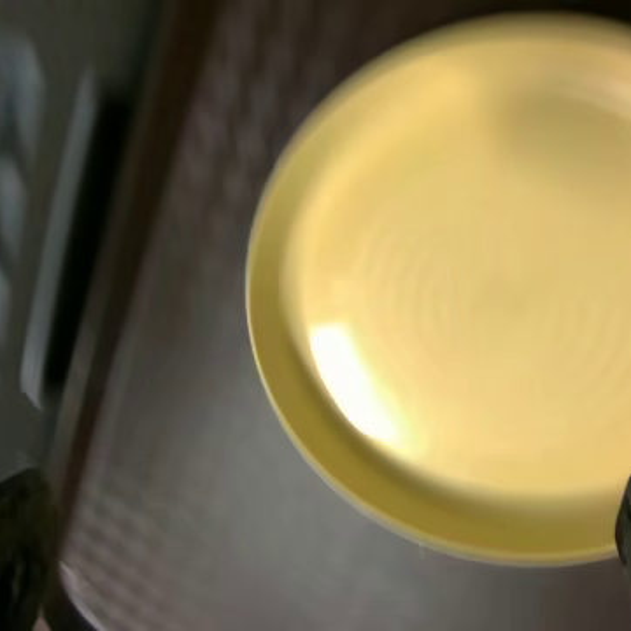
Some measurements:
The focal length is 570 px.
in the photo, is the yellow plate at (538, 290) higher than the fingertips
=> Yes.
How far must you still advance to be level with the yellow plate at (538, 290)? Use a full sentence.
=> Along where the gripper points, the separation between its tips and the yellow plate at (538, 290) is 12 cm.
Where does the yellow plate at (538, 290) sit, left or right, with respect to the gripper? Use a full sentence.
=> To reach the yellow plate at (538, 290), the hand has to go right.
